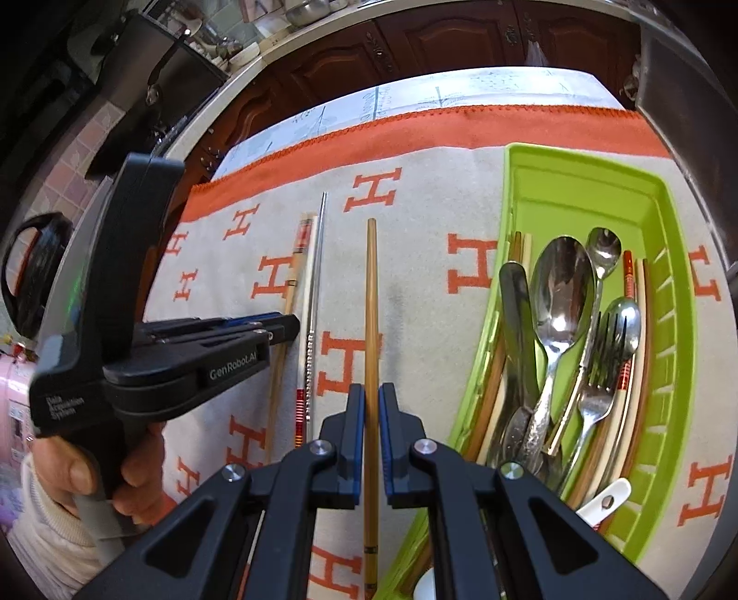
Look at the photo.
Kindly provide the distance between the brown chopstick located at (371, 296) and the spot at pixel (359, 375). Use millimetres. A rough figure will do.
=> Around 60mm
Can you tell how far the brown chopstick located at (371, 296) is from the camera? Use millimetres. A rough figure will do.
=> Around 140mm
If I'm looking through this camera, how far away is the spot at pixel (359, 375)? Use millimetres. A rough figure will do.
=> Around 176mm
